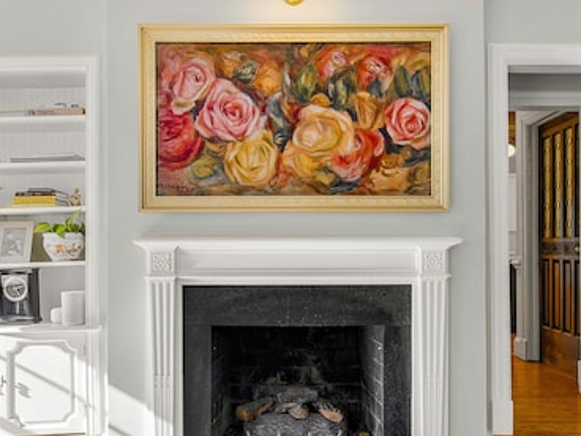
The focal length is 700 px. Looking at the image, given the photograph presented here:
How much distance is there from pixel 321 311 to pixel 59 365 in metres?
1.48

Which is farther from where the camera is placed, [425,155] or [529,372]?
[529,372]

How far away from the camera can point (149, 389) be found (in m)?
3.59

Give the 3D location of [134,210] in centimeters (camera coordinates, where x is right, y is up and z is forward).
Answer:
(-82, 4, 370)

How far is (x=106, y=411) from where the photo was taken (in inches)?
148

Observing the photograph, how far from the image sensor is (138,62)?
372 centimetres

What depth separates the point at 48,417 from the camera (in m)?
3.81

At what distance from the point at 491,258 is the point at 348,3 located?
1.56 m

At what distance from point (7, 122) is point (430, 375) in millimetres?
2682

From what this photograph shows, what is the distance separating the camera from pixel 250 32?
371 cm

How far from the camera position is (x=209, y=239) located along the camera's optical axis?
11.7ft

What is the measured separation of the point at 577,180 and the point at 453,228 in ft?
7.86

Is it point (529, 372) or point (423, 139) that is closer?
point (423, 139)

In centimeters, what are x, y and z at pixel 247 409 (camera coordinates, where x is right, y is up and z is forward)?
(-25, -110, 401)

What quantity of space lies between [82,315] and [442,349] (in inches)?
78.8

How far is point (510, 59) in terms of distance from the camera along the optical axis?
388 cm

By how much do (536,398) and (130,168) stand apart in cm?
315

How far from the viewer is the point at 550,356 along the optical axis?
6.18 metres

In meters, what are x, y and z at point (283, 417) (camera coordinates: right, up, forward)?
(-0.04, -1.12, 3.92)

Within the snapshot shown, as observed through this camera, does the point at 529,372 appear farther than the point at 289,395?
Yes

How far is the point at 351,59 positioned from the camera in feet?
12.2
